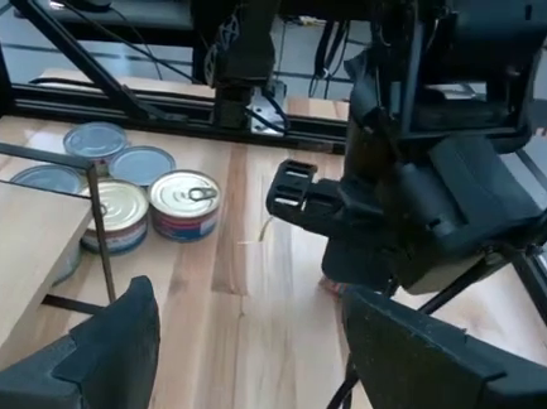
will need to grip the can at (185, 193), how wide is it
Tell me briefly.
7.5 cm
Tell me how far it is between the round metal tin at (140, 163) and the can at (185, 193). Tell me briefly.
About 9.0 cm.
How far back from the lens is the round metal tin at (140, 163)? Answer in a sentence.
I'd estimate 52.7 cm.
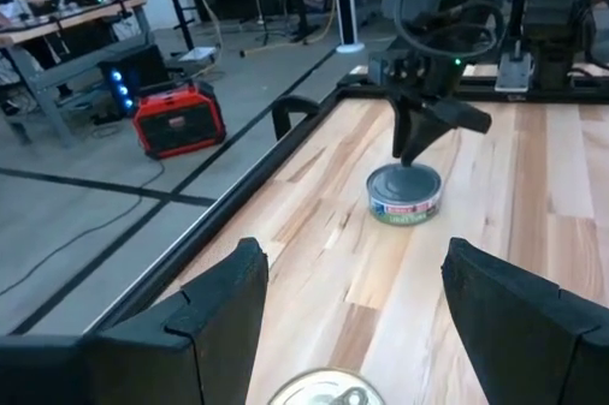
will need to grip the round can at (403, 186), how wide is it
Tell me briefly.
8.2 cm
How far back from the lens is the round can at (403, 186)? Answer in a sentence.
I'd estimate 46.1 cm.
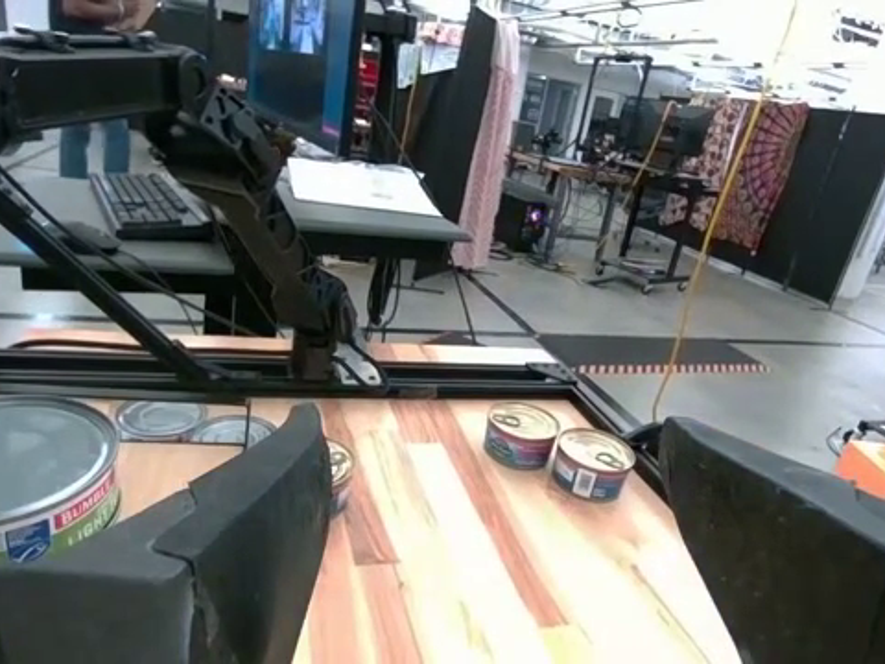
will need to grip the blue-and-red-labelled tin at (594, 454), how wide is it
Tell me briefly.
7.9 cm
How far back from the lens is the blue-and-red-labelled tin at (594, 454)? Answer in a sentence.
I'd estimate 65.9 cm.
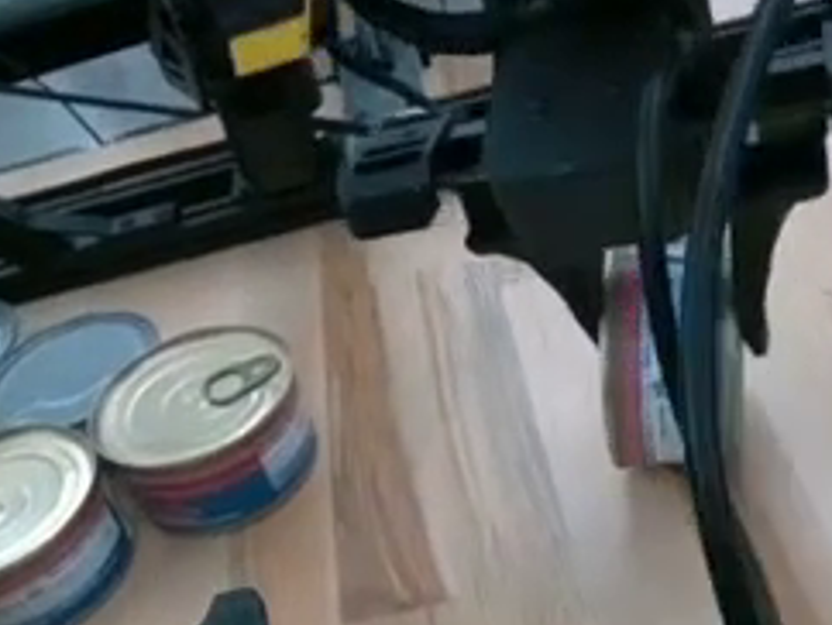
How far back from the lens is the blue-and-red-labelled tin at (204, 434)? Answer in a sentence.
I'd estimate 43.1 cm.
